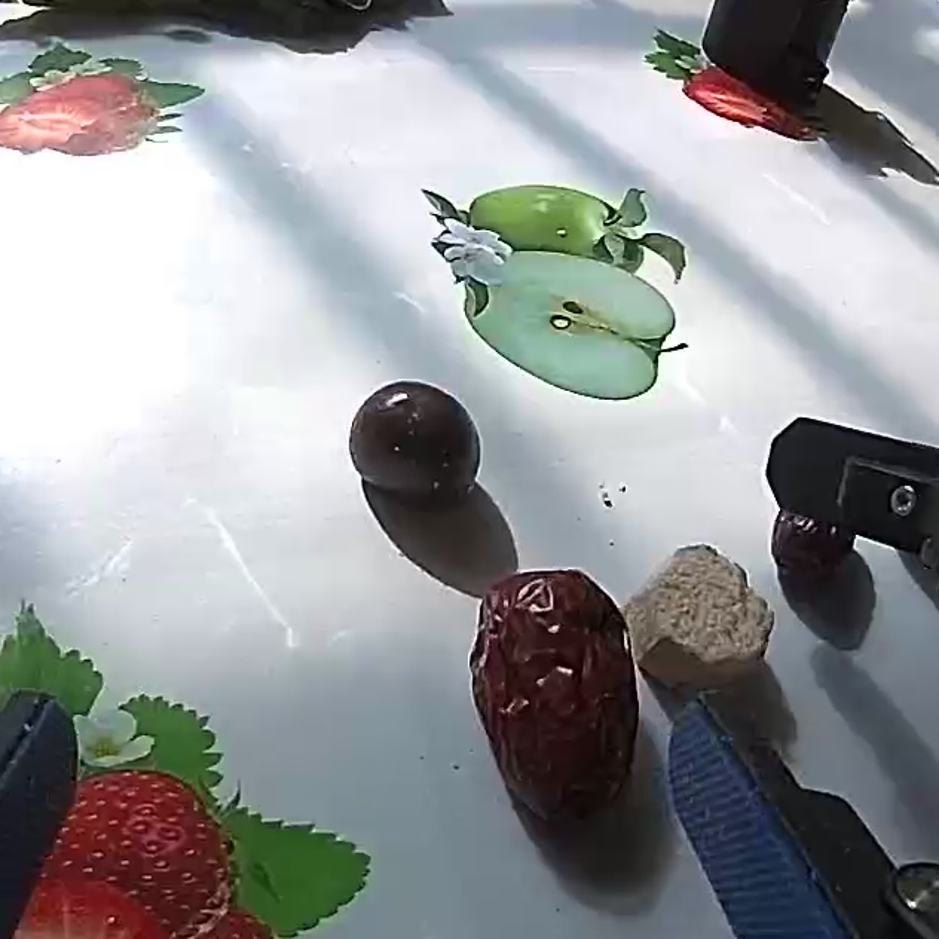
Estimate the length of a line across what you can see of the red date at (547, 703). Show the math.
Physical span ≈ 2.8 cm
Opposite edges: (475, 708), (638, 697)
Span in the image = sqrt((638 - 475)^2 + (708 - 697)^2) = 163 px
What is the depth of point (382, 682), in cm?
16.6
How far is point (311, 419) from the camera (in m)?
0.205
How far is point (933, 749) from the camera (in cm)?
16.2
